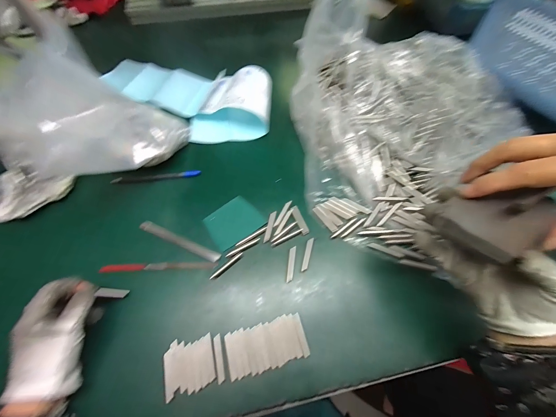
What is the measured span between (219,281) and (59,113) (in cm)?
29.2

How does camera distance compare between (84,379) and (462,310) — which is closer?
(84,379)

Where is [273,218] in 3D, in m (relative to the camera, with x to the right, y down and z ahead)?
(-0.007, 0.016, 0.366)

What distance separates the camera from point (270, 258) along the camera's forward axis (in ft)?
1.122

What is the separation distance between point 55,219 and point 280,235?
0.369 m

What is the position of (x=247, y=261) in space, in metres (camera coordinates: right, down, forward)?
(-0.044, 0.076, 0.340)

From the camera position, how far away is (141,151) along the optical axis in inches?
13.77

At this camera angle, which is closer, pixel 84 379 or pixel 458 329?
pixel 84 379

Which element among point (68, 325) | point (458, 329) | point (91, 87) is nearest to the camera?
point (68, 325)

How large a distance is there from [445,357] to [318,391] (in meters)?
0.162

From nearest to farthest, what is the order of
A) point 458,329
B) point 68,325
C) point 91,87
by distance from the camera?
point 68,325
point 458,329
point 91,87

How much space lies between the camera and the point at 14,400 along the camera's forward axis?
0.226 metres

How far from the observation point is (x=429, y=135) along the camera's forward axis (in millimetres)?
416

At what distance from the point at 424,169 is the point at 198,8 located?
740 millimetres

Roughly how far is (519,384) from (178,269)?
0.383m

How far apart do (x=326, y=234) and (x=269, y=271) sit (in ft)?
0.336

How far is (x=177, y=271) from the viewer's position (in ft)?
1.078

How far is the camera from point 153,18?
0.641 metres

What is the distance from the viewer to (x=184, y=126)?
1.437 ft

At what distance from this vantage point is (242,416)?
0.857 ft

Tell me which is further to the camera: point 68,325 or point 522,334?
point 68,325

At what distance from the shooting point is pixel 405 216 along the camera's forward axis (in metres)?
0.362

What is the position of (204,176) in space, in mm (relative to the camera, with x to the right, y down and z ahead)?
(-136, -60, 439)
